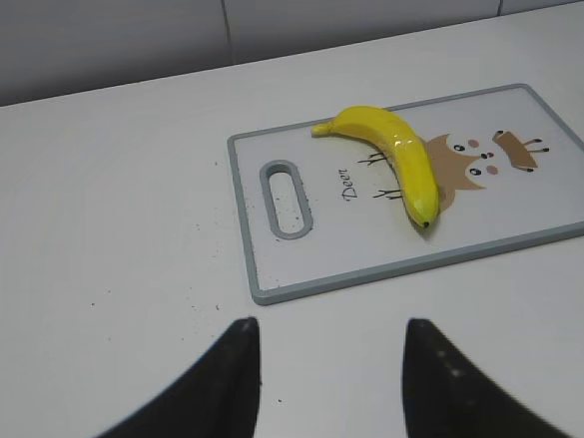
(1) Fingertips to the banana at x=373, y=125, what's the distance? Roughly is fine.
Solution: Close to 404 millimeters.
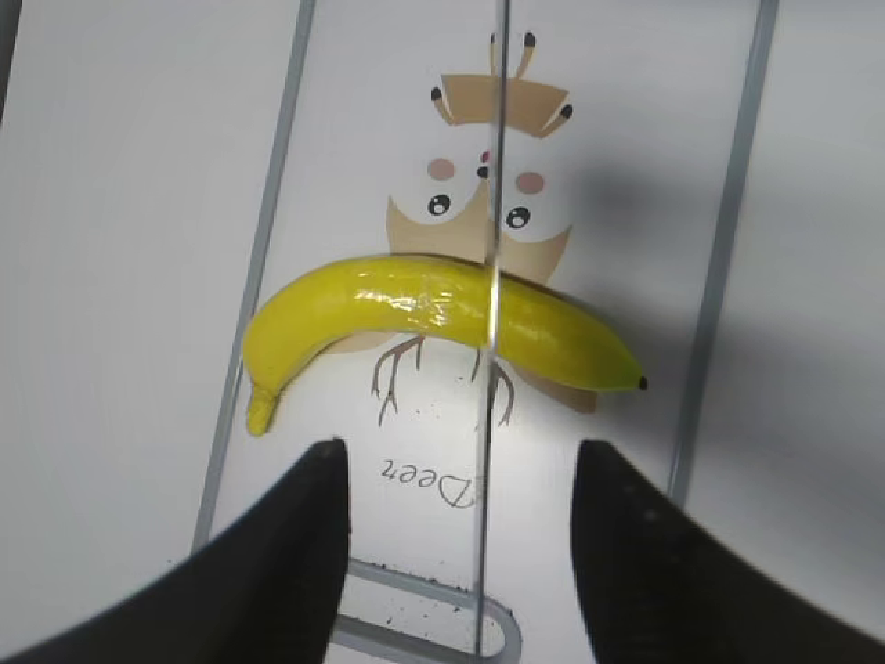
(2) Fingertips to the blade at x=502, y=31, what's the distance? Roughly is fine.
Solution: Close to 257 millimeters.
